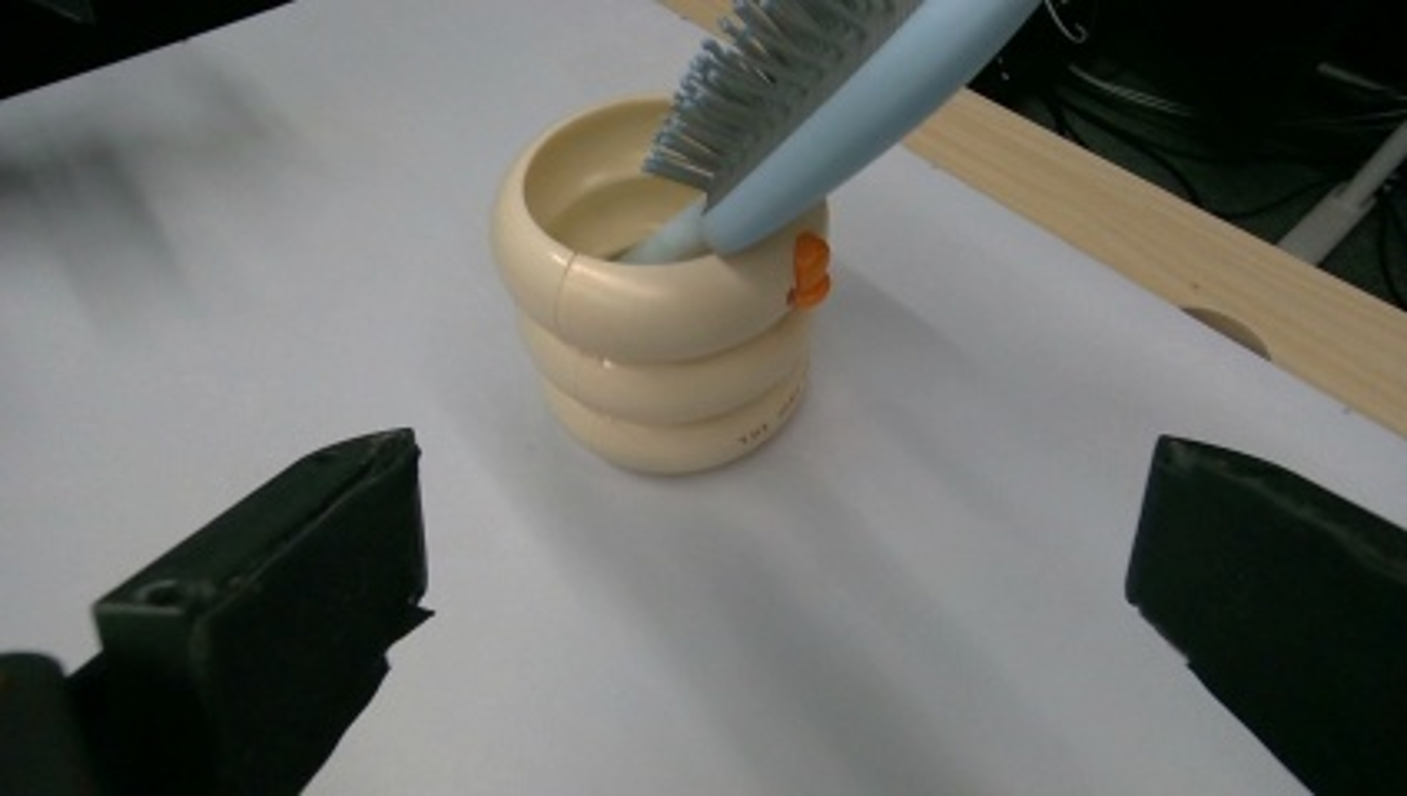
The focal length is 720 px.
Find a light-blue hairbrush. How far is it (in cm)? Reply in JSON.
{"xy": [831, 111], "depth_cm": 12.8}
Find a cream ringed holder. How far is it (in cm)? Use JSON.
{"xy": [665, 290], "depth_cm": 19.0}
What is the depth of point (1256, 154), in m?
1.39
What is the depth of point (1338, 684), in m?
0.06
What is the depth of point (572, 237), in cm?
25.3
